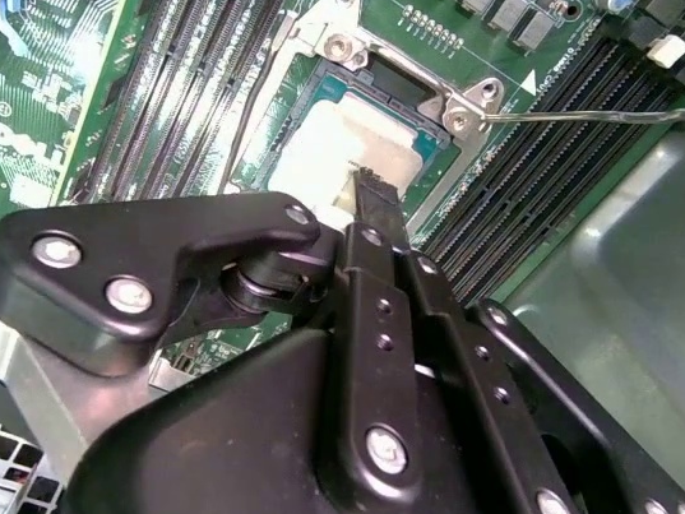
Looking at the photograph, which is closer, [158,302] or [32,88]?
[158,302]

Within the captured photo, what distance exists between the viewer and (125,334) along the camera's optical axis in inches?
2.59

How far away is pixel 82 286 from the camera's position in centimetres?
6.7

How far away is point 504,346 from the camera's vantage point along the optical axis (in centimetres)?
11.5

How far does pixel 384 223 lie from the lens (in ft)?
0.477

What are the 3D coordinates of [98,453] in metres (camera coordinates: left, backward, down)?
(0.027, -0.055, 0.022)

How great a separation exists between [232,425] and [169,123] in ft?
0.427

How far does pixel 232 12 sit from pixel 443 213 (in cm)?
9.9

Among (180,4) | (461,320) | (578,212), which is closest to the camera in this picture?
(461,320)

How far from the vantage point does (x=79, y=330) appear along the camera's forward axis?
65 millimetres

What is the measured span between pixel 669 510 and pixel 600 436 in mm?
15

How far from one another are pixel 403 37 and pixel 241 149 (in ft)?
0.212

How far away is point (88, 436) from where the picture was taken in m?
0.060

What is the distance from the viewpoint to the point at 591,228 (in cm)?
19.2

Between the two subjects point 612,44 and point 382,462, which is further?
point 612,44

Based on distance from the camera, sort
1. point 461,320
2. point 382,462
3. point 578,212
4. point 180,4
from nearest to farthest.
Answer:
point 382,462, point 461,320, point 180,4, point 578,212

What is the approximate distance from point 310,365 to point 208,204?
0.041 metres

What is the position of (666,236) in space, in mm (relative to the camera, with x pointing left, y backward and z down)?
(-105, -167, -7)

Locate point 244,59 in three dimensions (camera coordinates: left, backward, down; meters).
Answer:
(0.031, -0.157, -0.063)

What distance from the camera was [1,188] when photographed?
0.587 ft

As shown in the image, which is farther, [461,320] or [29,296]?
[461,320]

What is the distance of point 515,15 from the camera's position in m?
0.148
